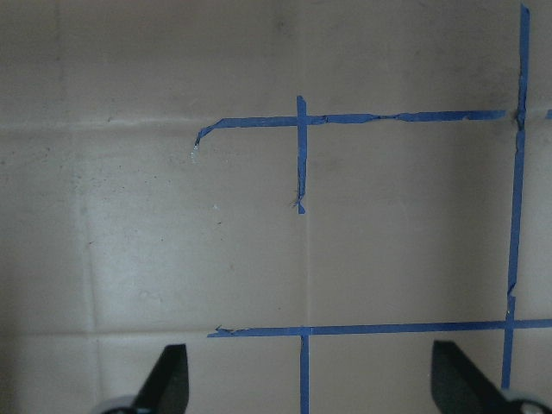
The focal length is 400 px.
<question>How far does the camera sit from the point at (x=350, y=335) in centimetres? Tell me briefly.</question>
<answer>The z-distance from the camera to the point at (x=350, y=335) is 47.2 centimeters.</answer>
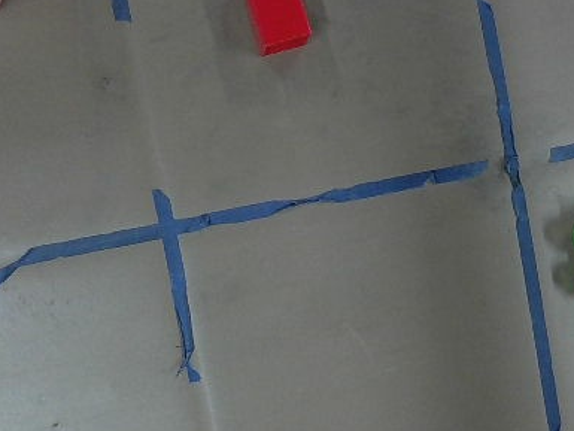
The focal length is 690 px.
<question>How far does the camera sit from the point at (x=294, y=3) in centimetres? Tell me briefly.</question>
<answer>The z-distance from the camera to the point at (x=294, y=3) is 42.6 centimeters.</answer>
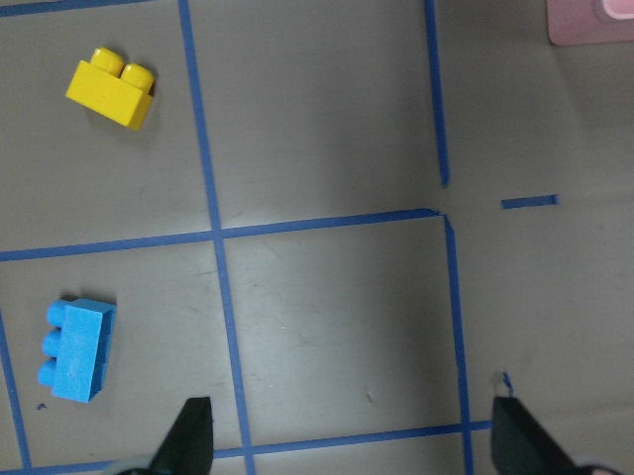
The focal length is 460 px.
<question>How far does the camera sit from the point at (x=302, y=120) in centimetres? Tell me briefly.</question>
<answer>The z-distance from the camera to the point at (x=302, y=120) is 46.3 centimeters.</answer>
